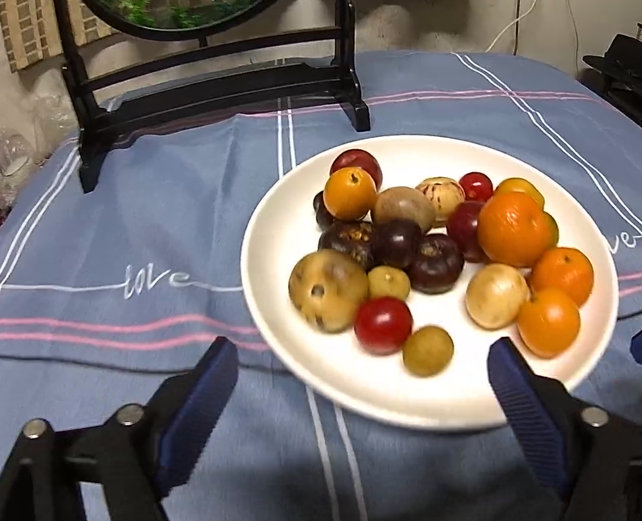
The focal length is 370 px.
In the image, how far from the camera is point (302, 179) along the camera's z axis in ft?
0.94

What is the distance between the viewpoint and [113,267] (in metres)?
0.27

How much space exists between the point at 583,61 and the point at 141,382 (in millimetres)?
1524

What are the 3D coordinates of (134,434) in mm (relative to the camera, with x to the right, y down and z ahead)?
(-44, 40, 71)

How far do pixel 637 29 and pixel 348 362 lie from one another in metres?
1.61

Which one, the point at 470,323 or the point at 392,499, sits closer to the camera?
the point at 392,499

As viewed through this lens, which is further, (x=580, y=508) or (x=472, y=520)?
(x=472, y=520)

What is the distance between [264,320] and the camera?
0.642 feet

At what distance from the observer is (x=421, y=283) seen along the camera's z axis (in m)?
0.23

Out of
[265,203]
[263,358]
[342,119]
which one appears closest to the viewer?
[263,358]

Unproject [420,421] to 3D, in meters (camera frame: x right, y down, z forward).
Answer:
(0.043, 0.072, 0.150)

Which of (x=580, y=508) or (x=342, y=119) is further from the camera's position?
(x=342, y=119)

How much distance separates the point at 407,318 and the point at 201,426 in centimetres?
13.2

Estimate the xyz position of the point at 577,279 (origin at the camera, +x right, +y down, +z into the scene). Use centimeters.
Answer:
(15.5, 1.4, 18.6)

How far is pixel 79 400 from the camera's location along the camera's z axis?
0.632 feet

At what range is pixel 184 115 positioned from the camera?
1.356 feet

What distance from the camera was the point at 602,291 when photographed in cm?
18.8

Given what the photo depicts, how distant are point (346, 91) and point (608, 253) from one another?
0.34 meters

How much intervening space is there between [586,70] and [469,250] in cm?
134.4

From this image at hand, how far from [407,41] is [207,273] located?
39.61 inches

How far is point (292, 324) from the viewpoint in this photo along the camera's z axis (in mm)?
213

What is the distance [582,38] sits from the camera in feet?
2.94

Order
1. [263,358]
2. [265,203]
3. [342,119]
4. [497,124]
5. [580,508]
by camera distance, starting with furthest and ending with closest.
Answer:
[342,119]
[497,124]
[265,203]
[263,358]
[580,508]
